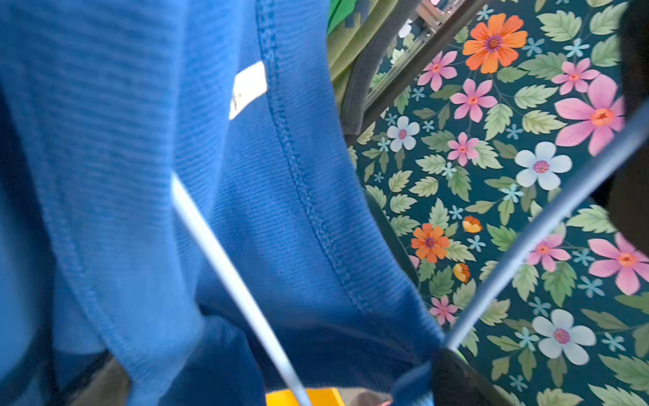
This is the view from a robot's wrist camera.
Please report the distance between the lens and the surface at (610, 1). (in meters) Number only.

0.638

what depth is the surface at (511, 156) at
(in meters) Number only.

0.729

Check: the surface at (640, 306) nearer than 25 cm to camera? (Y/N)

N

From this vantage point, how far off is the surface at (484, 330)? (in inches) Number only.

30.0

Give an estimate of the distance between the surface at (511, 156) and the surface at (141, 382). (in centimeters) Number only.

79.1

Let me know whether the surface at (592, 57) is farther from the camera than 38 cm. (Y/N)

Y

